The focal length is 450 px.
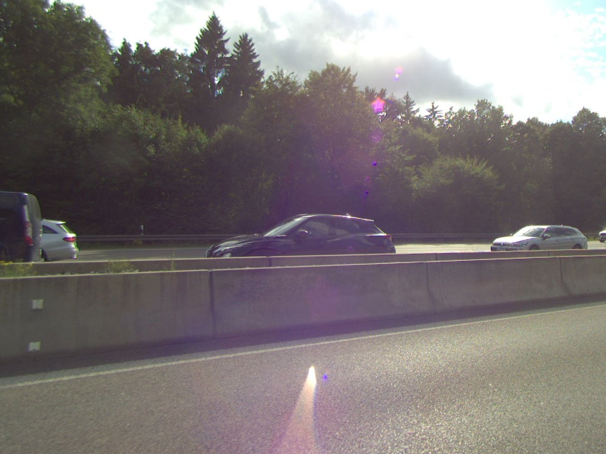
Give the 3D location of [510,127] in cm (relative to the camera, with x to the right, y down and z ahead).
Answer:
(3073, -1418, 6251)

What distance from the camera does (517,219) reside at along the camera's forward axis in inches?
2491

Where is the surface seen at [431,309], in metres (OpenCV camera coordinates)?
(2.10, 1.29, 7.08)

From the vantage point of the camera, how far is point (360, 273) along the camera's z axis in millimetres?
6767

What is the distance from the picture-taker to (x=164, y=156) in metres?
33.0

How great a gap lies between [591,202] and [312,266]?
218 feet

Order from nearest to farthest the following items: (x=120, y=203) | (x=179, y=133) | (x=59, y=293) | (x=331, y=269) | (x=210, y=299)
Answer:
(x=59, y=293) < (x=210, y=299) < (x=331, y=269) < (x=120, y=203) < (x=179, y=133)

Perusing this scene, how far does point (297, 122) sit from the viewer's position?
35942 millimetres

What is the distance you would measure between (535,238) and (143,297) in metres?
16.4

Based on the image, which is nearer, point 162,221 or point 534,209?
point 162,221

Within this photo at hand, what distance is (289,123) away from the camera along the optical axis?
36335mm

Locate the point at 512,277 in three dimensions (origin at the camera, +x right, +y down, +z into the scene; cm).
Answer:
(398, 92, 807)

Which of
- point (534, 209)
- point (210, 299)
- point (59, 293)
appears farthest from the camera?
point (534, 209)

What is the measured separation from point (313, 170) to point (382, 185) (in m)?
8.12

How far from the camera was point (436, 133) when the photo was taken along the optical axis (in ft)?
218

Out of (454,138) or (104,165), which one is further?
(454,138)

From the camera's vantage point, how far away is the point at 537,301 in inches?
306

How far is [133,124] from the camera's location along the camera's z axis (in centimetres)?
3098

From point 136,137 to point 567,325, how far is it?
2980 centimetres

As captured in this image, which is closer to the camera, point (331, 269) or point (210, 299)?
point (210, 299)

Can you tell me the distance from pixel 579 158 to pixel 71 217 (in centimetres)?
7302

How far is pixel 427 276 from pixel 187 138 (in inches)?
1170

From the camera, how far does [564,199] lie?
216 ft
